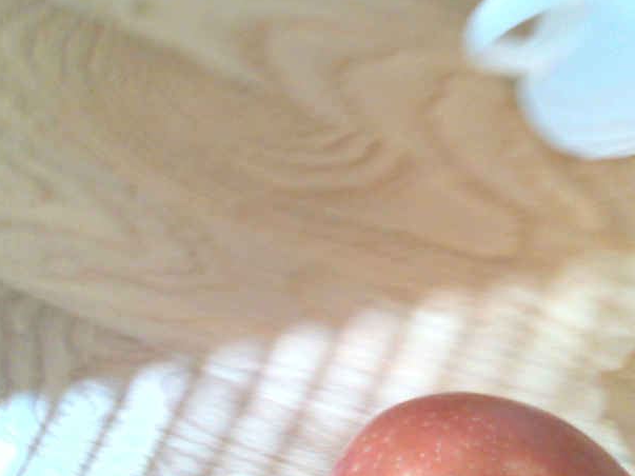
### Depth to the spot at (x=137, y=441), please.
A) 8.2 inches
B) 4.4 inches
A) 8.2 inches

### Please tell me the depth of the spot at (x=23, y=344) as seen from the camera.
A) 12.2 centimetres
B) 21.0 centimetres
B) 21.0 centimetres

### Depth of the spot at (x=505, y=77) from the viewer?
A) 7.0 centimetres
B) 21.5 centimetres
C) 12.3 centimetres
B) 21.5 centimetres

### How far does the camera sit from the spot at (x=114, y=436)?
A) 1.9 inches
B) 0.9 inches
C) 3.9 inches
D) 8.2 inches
D) 8.2 inches

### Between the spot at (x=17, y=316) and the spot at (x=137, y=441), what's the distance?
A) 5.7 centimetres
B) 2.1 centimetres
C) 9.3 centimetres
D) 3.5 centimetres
A) 5.7 centimetres

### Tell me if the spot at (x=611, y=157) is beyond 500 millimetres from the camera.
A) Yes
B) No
B) No

